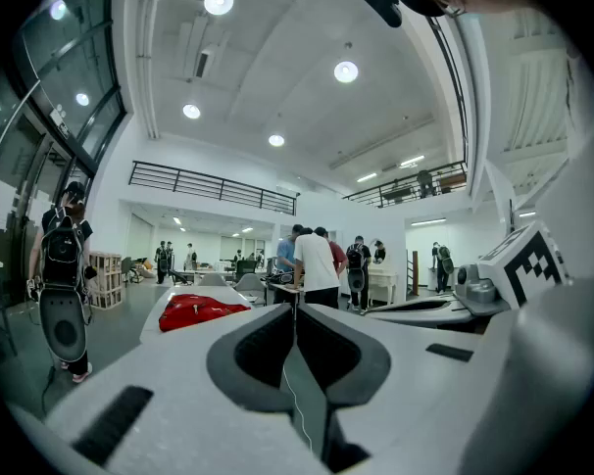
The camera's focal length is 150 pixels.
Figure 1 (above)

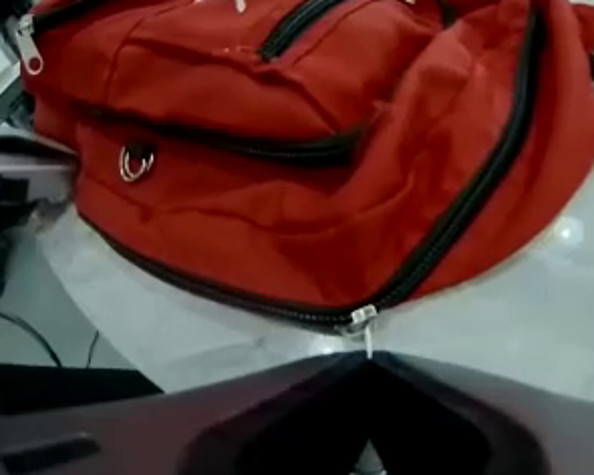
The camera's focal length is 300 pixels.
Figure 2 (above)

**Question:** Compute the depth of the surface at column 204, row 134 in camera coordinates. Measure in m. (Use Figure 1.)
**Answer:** It's roughly 3.74 m from the lens.

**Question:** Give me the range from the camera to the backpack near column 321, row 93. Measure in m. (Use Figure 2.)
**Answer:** The camera is 0.14 m from the backpack near column 321, row 93.

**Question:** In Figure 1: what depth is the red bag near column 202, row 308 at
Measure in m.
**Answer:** 0.58 m.

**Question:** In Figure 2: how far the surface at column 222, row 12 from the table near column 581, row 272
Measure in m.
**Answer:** Close to 0.23 m.

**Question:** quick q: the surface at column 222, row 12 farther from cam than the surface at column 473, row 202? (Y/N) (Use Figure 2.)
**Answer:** Y

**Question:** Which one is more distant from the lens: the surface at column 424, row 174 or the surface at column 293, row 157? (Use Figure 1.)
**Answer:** The surface at column 293, row 157, by depth.

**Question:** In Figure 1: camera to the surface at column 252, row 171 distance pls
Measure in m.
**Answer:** Estimated at 4.99 m.

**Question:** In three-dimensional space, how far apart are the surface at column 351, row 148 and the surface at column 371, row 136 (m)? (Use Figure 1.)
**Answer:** It comes to 0.89 m.

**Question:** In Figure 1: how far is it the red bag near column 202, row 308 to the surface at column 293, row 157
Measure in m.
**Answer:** Just about 6.06 m.

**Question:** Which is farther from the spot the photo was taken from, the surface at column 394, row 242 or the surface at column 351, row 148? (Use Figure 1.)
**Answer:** The surface at column 351, row 148, it's more distant.

